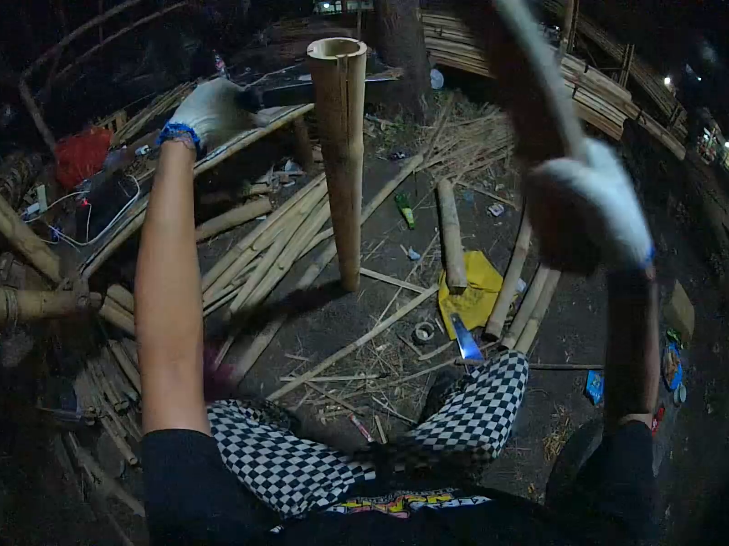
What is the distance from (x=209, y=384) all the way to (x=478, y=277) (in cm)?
127.4

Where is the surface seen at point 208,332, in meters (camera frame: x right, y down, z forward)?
(-0.660, 0.251, 1.044)

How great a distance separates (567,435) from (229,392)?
4.930 feet

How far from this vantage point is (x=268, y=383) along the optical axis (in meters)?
1.001

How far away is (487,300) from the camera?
1153mm

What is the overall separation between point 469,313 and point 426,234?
0.425m

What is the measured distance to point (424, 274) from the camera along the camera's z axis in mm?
1210

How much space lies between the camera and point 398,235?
1281 mm

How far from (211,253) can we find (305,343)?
695 millimetres

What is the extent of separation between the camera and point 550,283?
1.128 meters

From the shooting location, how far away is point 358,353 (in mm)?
1061

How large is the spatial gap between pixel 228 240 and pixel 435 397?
3.959 ft

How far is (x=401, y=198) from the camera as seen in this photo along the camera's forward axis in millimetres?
1366

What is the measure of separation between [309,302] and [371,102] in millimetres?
1468

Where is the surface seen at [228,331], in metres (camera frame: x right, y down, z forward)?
(-0.555, 0.237, 1.032)

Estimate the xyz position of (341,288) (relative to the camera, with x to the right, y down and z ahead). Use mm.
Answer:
(-96, 64, 1144)

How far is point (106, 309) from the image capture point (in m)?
0.752

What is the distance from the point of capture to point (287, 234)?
126.3 cm
